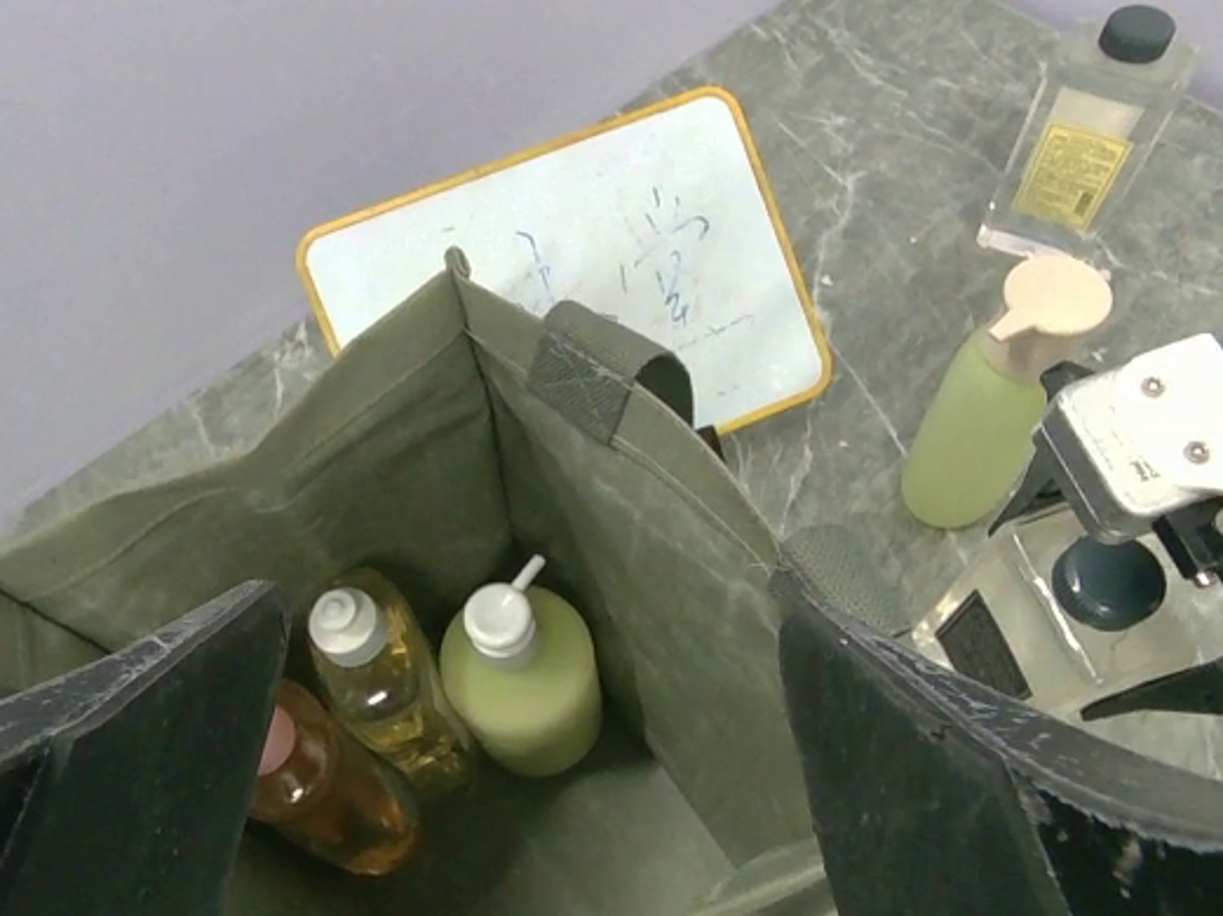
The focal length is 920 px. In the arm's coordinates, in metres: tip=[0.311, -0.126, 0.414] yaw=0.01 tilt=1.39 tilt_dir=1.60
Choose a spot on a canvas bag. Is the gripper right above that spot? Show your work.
Canvas bag: at (583, 907)
Going straight down, the gripper lands at: (628, 888)
Gap right in the picture ≈ -0.024 m
Gap up in the picture ≈ -0.010 m
Picture right, in the arm's axes = (cos(yaw), sin(yaw)) = (cos(0.01), sin(0.01)) = (1.000, 0.010)
Picture up, in the arm's axes = (-sin(yaw), cos(yaw)) = (-0.010, 1.000)
Move = gap right × picture right + gap up × picture up = -0.024 × (1.000, 0.010) + (-0.010) × (-0.010, 1.000) = (-0.024, -0.010) m
Target = tip + move = (0.311, -0.126) + (-0.024, -0.010) = (0.287, -0.136) m
Distance to move = √((-0.024)² + (-0.010)²) = 0.026 m
Lined up (within 0.02 m)? 0.026 ≥ 0.02, so no
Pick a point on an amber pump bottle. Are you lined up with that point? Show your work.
Amber pump bottle: at (322, 790)
Going straight down, the gripper lands at: (628, 888)
Gap right in the picture ≈ -0.124 m
Gap up in the picture ≈ 0.022 m
Picture right, in the arm's axes = (cos(yaw), sin(yaw)) = (cos(0.01), sin(0.01)) = (1.000, 0.010)
Picture up, in the arm's axes = (-sin(yaw), cos(yaw)) = (-0.010, 1.000)
Move = gap right × picture right + gap up × picture up = -0.124 × (1.000, 0.010) + 0.022 × (-0.010, 1.000) = (-0.124, 0.021) m
Target = tip + move = (0.311, -0.126) + (-0.124, 0.021) = (0.187, -0.105) m
Distance to move = √((-0.124)² + 0.021²) = 0.126 m
Lined up (within 0.02 m)? 0.126 ≥ 0.02, so no
